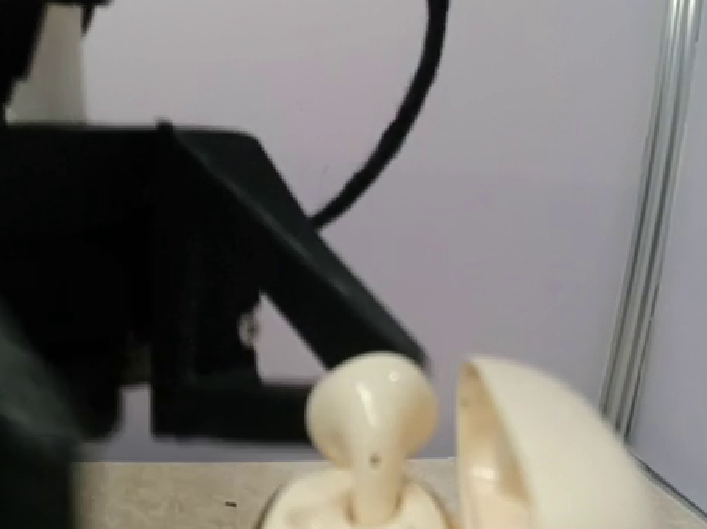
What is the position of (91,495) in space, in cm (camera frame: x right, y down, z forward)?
(-24.0, 21.2, 69.5)

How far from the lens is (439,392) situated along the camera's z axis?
916 millimetres

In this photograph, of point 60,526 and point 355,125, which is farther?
point 355,125

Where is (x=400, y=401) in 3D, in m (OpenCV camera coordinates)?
(0.006, 0.018, 0.104)

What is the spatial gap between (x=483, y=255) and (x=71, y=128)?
774 millimetres

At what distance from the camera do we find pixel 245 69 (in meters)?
0.765

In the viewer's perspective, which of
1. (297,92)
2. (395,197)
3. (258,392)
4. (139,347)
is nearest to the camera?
(258,392)

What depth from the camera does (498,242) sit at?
2.936ft

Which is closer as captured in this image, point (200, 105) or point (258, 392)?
point (258, 392)

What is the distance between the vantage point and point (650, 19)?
2.922ft

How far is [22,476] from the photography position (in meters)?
0.079

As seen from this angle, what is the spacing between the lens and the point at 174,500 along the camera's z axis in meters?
0.708

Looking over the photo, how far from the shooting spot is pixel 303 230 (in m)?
0.139

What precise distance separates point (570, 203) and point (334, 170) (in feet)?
0.953

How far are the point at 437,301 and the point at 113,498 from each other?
406mm

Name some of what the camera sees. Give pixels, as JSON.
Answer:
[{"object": "lid", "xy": [551, 495]}]

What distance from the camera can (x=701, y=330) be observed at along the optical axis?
0.867m

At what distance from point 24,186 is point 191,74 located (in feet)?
2.101
